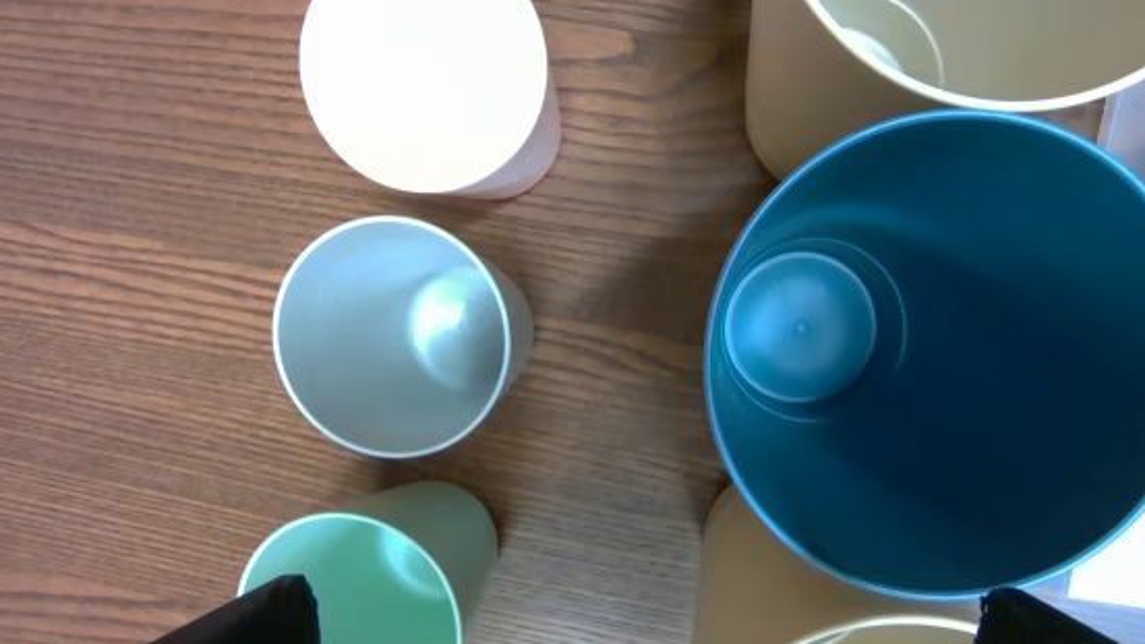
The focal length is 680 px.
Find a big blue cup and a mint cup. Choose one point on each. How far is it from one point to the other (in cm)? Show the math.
Big blue cup: pixel (955, 342), depth ~ 21.4 cm
Mint cup: pixel (394, 555), depth ~ 30.4 cm
Difference in the image plane ~ 23.3 cm
Depth difference = 30.4 - 21.4 = 9.0 cm
Distance = sqrt(difference in the image plane**2 + depth difference**2) = sqrt(23.3**2 + 9.0**2) = 25.0 cm
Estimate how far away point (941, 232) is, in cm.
18.9
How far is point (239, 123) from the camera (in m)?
0.291
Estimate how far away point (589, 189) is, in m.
0.286
